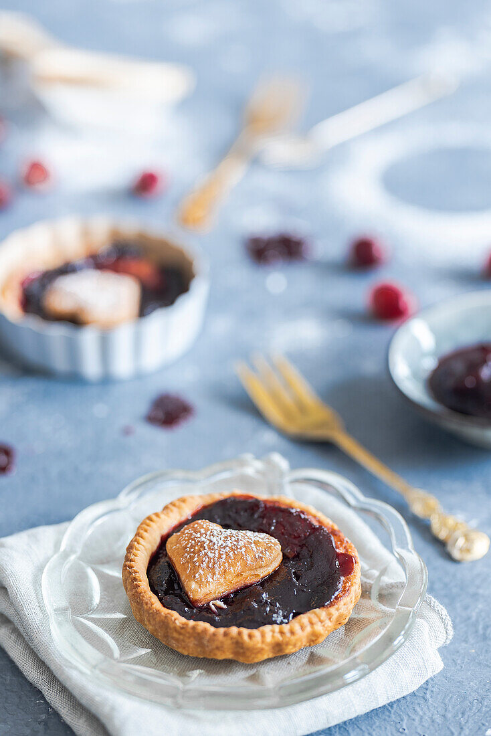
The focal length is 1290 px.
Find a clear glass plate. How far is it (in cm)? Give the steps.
Pixel: (228, 683)
Opposite edges: (45, 603), (425, 583)
Span in the image = sqrt((425 - 45)^2 + (603 - 583)^2) = 381 px
Physical span ≈ 15.1 cm
Depth = focal length * physical span / span in the image = 1290 * 15.1 / 381 = 51.1 cm
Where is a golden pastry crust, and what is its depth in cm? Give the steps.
Pixel: (230, 634)
Opposite edges: (122, 573), (347, 617)
Span in the image = sqrt((347 - 122)^2 + (617 - 573)^2) = 229 px
Physical span ≈ 8.7 cm
Depth = focal length * physical span / span in the image = 1290 * 8.7 / 229 = 49.0 cm
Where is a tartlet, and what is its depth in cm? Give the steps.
Pixel: (255, 601)
Opposite edges: (124, 581), (358, 579)
Span in the image = sqrt((358 - 124)^2 + (581 - 579)^2) = 234 px
Physical span ≈ 9.2 cm
Depth = focal length * physical span / span in the image = 1290 * 9.2 / 234 = 50.7 cm
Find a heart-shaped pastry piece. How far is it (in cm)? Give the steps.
Pixel: (220, 559)
Opposite edges: (171, 561), (282, 556)
Span in the image = sqrt((282 - 171)^2 + (561 - 556)^2) = 111 px
Physical span ≈ 4.3 cm
Depth = focal length * physical span / span in the image = 1290 * 4.3 / 111 = 50.0 cm
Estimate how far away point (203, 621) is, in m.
0.490
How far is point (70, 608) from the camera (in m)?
0.510
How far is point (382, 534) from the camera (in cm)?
55.1
